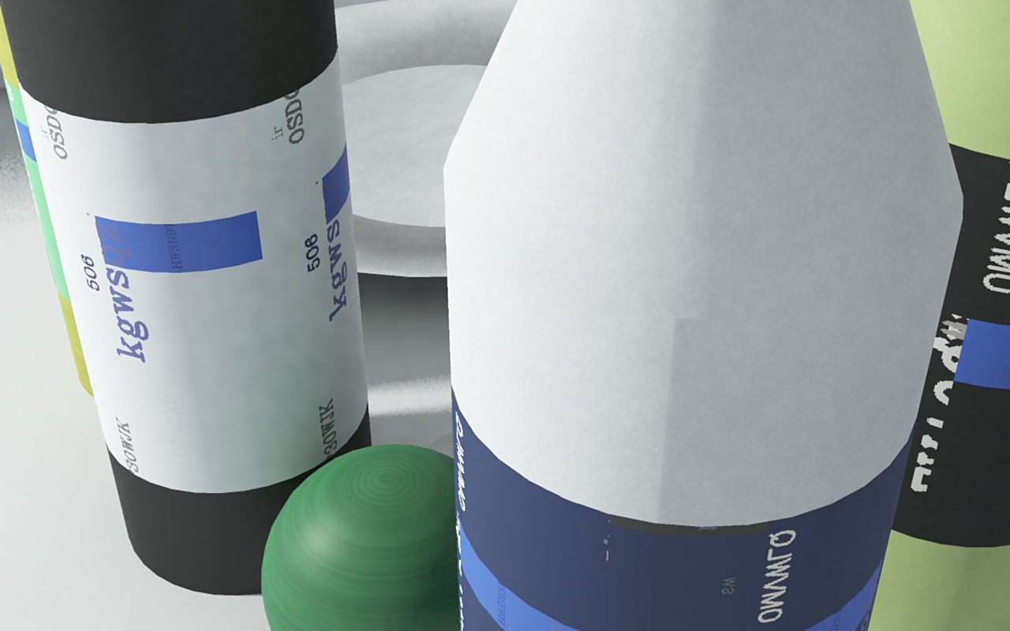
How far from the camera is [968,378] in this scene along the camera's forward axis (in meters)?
0.30

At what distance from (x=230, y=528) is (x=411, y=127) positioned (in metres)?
0.28

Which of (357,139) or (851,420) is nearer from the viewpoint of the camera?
(851,420)

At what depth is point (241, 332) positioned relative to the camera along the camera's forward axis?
322 mm

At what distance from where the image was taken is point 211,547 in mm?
363

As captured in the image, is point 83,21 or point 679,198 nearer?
point 679,198

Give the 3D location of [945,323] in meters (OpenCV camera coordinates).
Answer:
(0.101, 0.002, 0.299)

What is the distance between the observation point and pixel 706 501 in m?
0.18

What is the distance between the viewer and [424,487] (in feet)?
1.03

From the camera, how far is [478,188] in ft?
0.59

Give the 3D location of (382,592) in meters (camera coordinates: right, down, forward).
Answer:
(-0.028, 0.064, 0.301)

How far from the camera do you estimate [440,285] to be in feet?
1.64

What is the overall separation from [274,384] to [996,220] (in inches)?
6.98

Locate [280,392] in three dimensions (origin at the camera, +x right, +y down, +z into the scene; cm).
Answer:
(-5.8, 2.0, 33.8)

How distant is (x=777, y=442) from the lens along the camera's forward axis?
6.97 inches

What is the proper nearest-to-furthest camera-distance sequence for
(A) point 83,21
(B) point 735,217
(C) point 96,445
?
(B) point 735,217 < (A) point 83,21 < (C) point 96,445

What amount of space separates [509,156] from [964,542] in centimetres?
21.1

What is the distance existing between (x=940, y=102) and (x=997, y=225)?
30 millimetres

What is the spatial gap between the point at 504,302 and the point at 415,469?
147 mm

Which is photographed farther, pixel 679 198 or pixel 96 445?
pixel 96 445

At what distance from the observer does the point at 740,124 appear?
6.25 inches

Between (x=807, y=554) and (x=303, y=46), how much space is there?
0.550 ft

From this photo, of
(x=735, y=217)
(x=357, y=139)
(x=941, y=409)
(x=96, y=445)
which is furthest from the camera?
(x=357, y=139)
